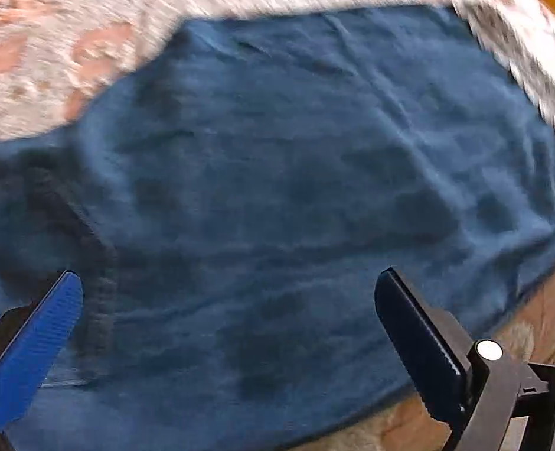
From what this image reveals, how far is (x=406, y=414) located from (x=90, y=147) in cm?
19.6

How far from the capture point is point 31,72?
0.648ft

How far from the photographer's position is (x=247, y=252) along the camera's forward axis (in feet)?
0.497

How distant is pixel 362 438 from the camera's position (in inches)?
5.75

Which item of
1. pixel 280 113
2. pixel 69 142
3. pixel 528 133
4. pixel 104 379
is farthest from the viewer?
pixel 528 133

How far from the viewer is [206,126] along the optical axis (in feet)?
0.551

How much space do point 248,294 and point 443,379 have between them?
8.9 centimetres

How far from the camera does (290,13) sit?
21.7 cm

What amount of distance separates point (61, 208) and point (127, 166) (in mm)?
36

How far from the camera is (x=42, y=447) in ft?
0.336

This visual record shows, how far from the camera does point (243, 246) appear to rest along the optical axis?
5.98 inches

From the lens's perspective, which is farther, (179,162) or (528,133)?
(528,133)

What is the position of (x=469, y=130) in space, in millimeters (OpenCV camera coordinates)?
(118, -52, 193)

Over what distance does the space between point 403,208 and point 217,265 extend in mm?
89

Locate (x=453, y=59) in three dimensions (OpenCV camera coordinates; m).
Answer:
(0.129, -0.110, 0.217)

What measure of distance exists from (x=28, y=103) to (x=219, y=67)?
0.128 metres

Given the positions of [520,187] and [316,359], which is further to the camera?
[520,187]

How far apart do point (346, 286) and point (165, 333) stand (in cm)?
7.6

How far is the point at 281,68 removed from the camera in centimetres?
19.1

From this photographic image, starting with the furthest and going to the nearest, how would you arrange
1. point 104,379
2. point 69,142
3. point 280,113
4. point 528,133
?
point 528,133
point 280,113
point 69,142
point 104,379

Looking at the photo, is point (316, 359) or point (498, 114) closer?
point (316, 359)

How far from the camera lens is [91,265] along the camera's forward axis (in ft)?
0.450

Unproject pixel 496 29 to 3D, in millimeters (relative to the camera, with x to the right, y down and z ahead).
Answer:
(195, -154, 236)
